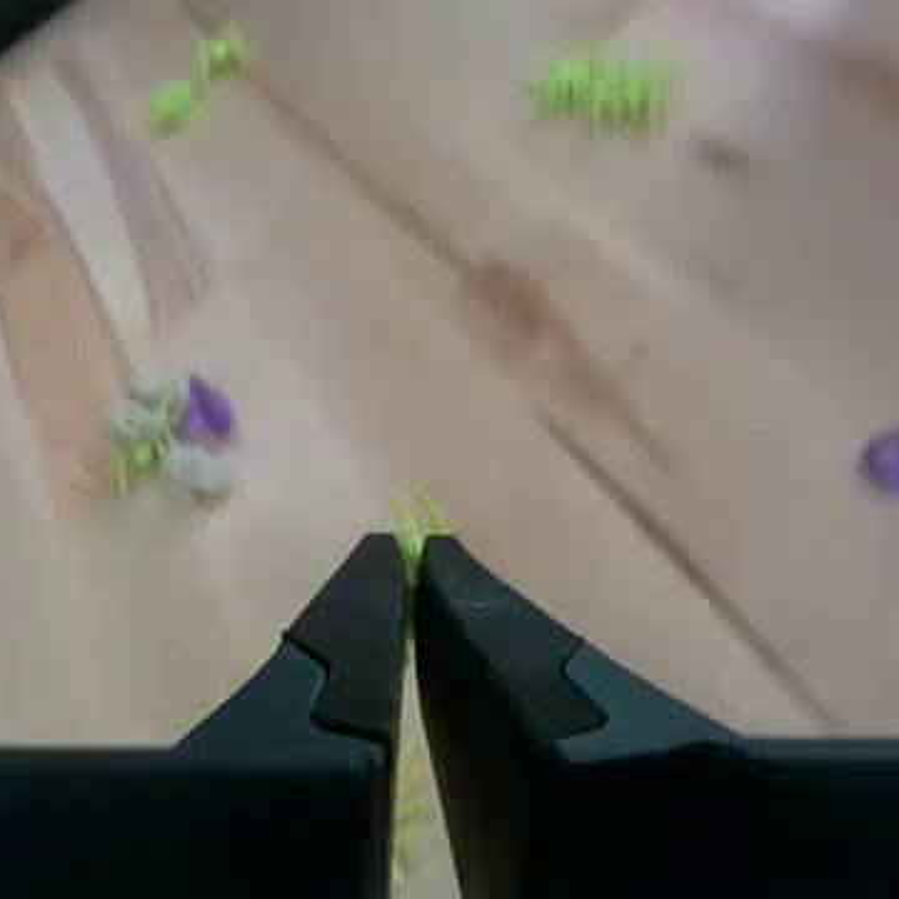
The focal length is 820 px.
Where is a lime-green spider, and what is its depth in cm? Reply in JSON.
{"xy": [181, 101], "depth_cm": 34.5}
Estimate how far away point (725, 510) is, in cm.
17.0
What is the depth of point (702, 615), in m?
0.162
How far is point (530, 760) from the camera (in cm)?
6.3
